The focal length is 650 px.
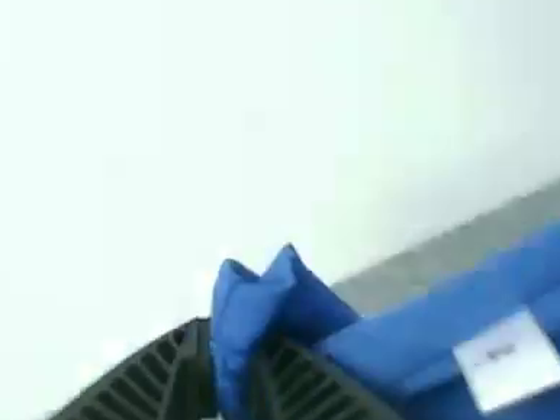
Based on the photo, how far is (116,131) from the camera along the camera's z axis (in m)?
0.535

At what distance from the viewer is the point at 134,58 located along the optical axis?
1.685 feet

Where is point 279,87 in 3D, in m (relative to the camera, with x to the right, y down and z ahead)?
(-0.001, -0.102, 0.546)

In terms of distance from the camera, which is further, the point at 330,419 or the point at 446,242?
the point at 446,242

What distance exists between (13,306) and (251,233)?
22.5 cm

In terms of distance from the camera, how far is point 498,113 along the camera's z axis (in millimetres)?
595

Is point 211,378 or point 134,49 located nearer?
point 211,378

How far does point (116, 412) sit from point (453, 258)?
52.9cm

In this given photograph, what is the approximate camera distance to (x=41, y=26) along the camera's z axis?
49.0 centimetres

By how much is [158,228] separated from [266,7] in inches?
8.22

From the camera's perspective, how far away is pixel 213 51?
20.61 inches

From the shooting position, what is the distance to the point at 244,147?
56.2cm

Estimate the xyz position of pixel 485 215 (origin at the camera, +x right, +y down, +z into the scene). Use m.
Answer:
(0.195, 0.005, 0.628)

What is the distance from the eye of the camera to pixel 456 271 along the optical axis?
58.3 cm

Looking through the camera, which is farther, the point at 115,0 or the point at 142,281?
the point at 142,281

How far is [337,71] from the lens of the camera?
55.0cm

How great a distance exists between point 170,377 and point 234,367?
0.61 inches

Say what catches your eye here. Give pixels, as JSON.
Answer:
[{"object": "label", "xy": [511, 362]}]
